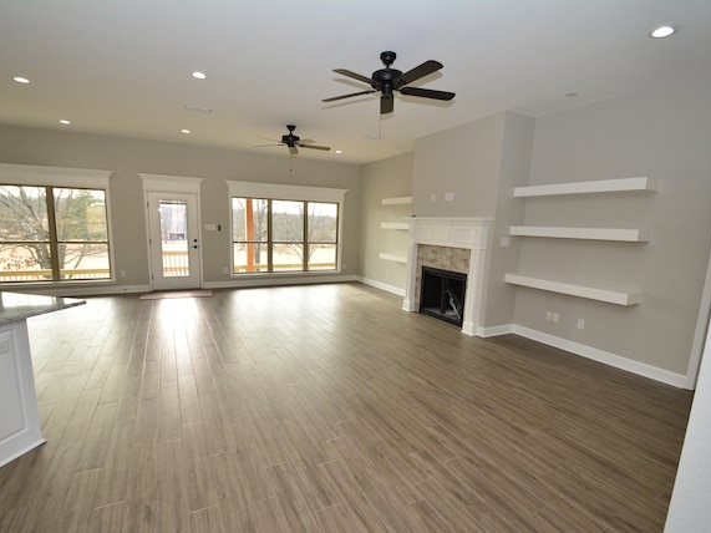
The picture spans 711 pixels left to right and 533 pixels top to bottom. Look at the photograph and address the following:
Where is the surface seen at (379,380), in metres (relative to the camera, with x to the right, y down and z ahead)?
(0.23, 1.11, 3.35)

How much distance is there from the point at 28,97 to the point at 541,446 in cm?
669

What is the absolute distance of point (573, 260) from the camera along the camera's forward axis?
13.8ft

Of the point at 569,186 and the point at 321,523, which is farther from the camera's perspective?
the point at 569,186

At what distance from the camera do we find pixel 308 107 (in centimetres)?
447

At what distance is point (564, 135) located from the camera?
4234 millimetres

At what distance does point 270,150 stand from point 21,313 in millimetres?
5830

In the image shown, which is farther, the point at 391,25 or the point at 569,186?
the point at 569,186

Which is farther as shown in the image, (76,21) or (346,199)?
(346,199)

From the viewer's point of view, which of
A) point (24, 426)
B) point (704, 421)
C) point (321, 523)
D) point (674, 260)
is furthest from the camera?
point (674, 260)

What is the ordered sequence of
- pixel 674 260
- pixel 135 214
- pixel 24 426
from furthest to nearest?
pixel 135 214, pixel 674 260, pixel 24 426

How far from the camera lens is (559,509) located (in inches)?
74.7

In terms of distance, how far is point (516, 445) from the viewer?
244 cm

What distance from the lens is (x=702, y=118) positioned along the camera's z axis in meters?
3.18

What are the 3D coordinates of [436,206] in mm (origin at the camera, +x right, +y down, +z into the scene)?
(1287, -963, 5455)

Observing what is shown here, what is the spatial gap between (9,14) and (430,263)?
5.27 meters

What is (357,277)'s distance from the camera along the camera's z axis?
9.09 metres

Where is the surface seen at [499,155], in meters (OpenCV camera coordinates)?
(1.86, -1.44, 4.41)

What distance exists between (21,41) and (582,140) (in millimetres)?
5669

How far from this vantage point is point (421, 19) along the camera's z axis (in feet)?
8.09

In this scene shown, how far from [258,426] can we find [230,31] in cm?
307

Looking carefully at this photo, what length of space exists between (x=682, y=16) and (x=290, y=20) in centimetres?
272

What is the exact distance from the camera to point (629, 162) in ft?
12.1
